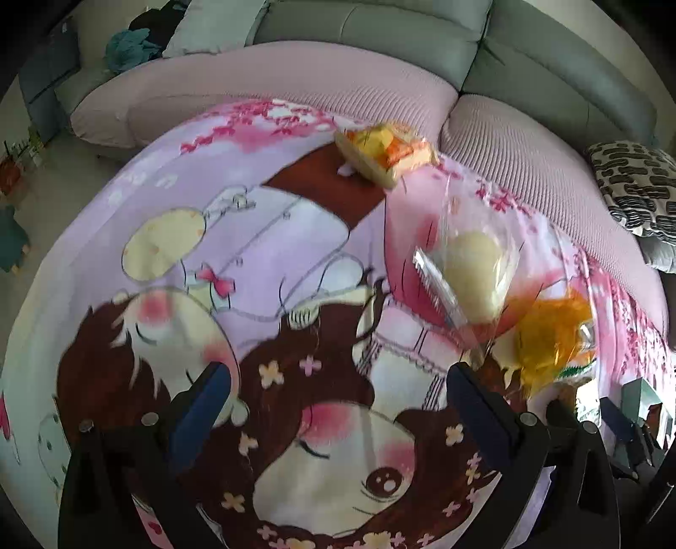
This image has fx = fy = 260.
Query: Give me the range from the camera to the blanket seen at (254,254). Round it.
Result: about 0.15 meters
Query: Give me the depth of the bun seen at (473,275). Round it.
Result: about 0.13 meters
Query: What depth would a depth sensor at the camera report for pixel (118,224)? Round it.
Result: about 0.15 meters
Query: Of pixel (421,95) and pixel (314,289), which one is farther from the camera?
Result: pixel (421,95)
